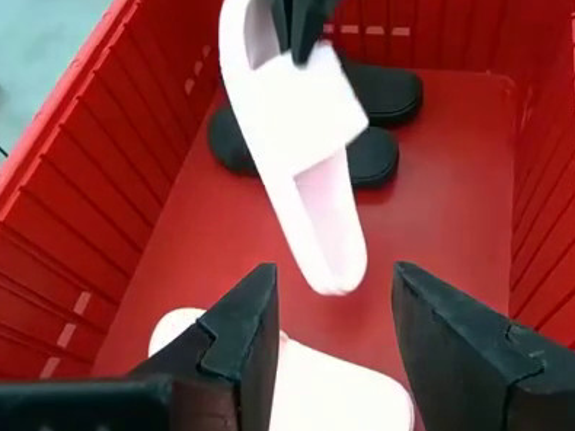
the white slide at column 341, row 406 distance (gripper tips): 33.1 centimetres
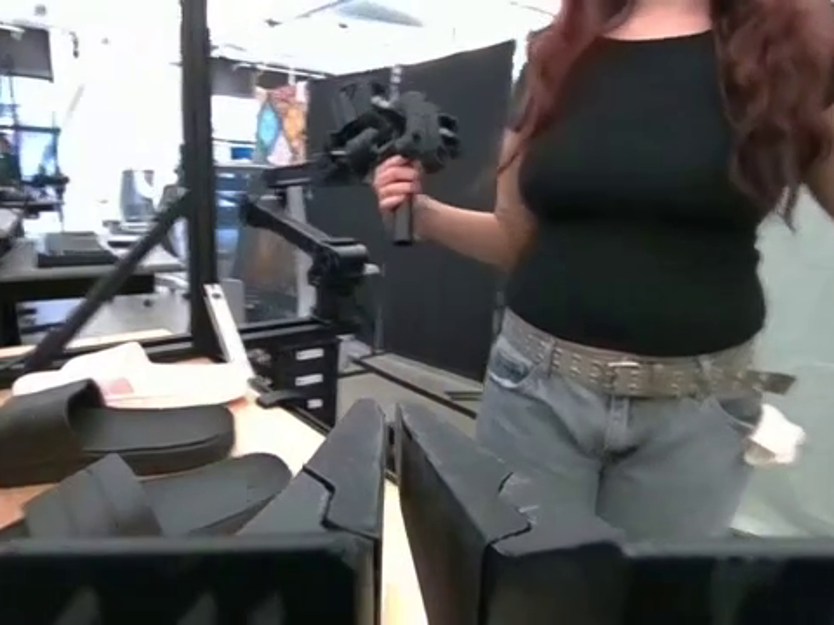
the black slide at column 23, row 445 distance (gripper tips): 44.2 centimetres
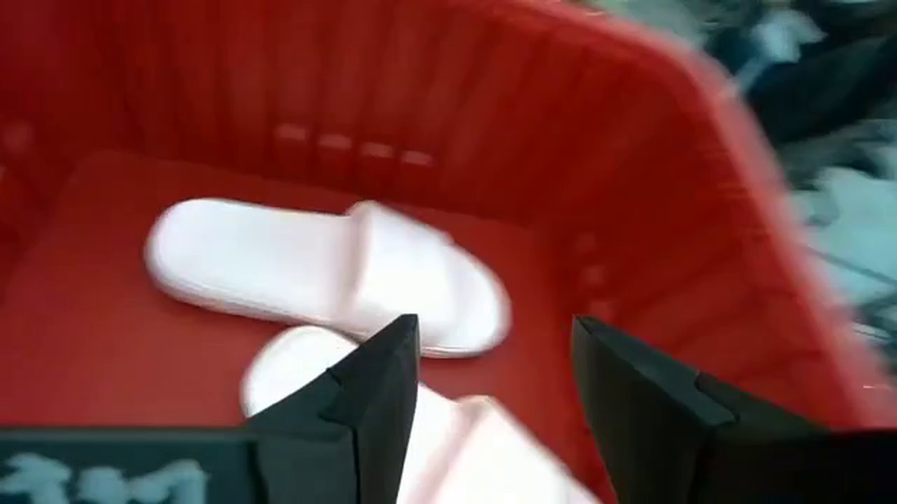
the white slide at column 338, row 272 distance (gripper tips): 23.6 centimetres
